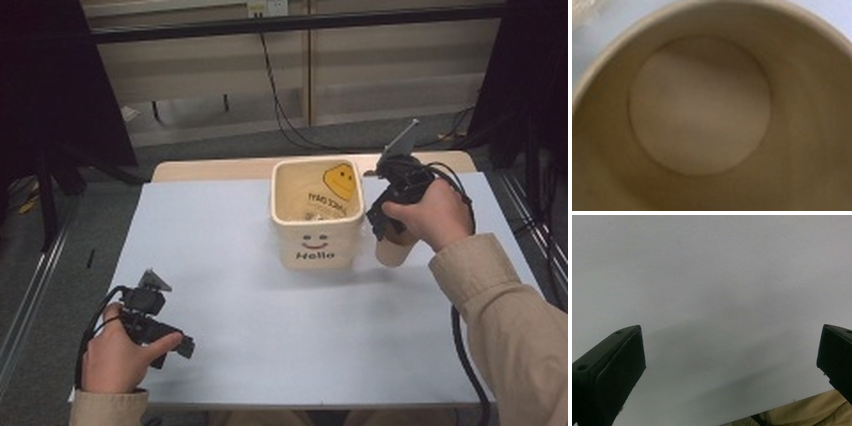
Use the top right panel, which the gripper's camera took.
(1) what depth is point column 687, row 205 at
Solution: Estimated at 6.5 inches.
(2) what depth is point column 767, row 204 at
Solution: Estimated at 6.1 inches.
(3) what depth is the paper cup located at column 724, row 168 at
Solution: Estimated at 7.2 inches.
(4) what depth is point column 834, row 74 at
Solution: Estimated at 3.9 inches.
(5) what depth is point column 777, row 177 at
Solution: Estimated at 6.4 inches.
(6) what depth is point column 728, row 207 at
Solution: Estimated at 6.5 inches.
